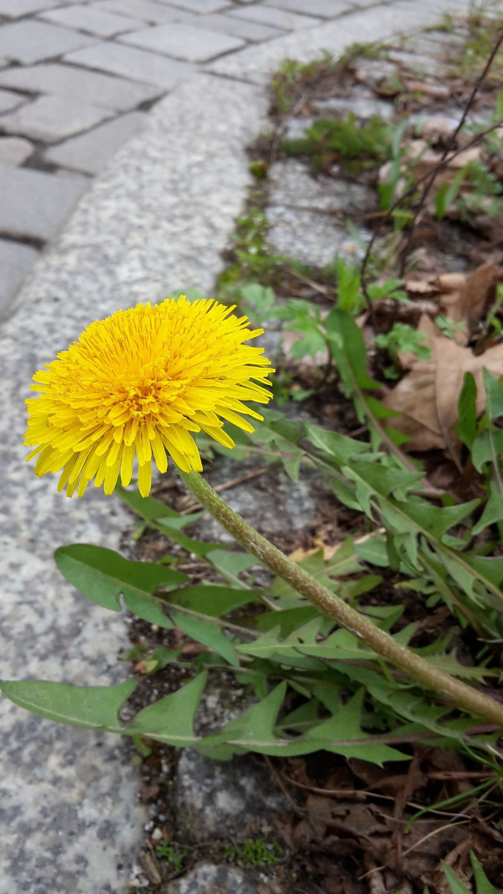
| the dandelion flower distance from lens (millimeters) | 142 |
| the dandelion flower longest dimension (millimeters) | 44 |
